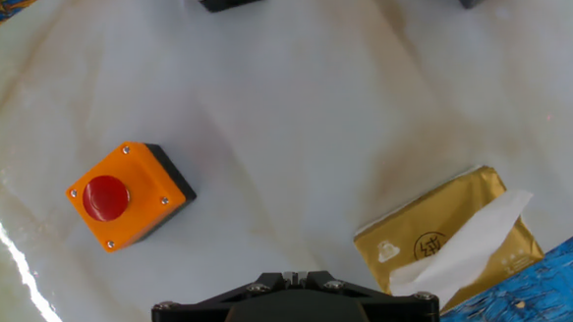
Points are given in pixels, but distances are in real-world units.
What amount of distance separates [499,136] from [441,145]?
54 millimetres

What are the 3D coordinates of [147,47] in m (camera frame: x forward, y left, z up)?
(0.474, 0.146, 0.119)

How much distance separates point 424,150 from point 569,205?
0.142m

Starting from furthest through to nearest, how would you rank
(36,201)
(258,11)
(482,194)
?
(36,201)
(258,11)
(482,194)

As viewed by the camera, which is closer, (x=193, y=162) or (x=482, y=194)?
(x=482, y=194)

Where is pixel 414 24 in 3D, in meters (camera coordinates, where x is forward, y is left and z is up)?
(0.432, -0.124, 0.133)

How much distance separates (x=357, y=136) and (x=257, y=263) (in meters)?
0.165

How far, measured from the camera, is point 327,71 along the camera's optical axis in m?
0.445

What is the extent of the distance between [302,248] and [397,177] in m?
0.120

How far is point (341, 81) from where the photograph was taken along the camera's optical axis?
17.43 inches

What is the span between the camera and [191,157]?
467mm

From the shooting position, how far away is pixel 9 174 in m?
0.499

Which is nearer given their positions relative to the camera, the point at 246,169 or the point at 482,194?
the point at 482,194

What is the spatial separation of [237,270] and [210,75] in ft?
0.670

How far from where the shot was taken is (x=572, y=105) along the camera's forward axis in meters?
0.409

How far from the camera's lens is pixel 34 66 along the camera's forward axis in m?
0.494

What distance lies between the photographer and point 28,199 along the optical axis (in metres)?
0.495

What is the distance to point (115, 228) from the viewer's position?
411mm

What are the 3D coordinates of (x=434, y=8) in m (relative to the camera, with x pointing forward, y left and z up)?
(0.429, -0.144, 0.148)

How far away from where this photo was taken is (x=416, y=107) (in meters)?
0.431

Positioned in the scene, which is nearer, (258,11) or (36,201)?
(258,11)

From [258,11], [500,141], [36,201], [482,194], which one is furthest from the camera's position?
[36,201]

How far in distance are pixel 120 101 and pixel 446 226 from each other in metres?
0.350
